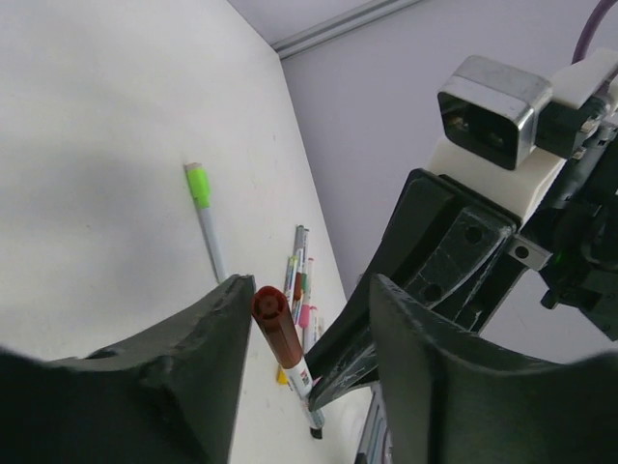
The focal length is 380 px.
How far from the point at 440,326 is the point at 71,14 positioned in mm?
305

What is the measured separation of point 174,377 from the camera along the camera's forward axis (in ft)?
0.21

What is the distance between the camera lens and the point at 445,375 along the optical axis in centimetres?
6.0

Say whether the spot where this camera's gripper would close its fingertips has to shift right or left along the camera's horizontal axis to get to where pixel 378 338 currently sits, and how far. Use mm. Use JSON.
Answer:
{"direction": "right", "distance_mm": 22}

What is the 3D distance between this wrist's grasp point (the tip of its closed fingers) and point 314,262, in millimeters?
467

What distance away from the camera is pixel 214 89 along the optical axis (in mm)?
434

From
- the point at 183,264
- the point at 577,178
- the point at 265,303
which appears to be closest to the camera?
the point at 265,303

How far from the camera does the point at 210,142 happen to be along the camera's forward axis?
0.39m

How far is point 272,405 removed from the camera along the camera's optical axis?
0.37 m

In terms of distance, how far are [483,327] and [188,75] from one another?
35.6 centimetres

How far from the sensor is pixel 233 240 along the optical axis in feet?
1.26

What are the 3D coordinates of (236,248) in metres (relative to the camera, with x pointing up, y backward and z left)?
(-0.013, -0.385, 0.074)

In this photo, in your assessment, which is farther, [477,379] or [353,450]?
[353,450]

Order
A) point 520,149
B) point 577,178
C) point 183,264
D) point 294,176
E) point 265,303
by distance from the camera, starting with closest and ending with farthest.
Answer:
point 265,303, point 520,149, point 577,178, point 183,264, point 294,176

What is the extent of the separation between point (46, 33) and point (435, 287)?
272 mm

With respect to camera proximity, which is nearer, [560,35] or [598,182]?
[598,182]

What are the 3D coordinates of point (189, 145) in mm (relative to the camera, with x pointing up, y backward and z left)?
(84, -353, 112)

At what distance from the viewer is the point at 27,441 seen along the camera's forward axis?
0.122 ft

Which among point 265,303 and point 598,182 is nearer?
point 265,303

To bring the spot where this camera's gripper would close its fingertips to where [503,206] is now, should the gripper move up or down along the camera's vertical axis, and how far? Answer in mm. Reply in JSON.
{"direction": "up", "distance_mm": 32}

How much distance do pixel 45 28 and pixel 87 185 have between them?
0.330 ft

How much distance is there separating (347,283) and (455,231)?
609 mm

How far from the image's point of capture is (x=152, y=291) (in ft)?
0.85

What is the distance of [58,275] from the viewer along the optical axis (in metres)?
0.20

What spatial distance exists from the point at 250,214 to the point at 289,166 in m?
0.21

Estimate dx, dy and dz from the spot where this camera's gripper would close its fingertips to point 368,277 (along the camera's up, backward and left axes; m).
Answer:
(-0.004, -0.046, -0.030)

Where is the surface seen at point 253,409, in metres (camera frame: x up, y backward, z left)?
(-0.155, -0.336, 0.050)
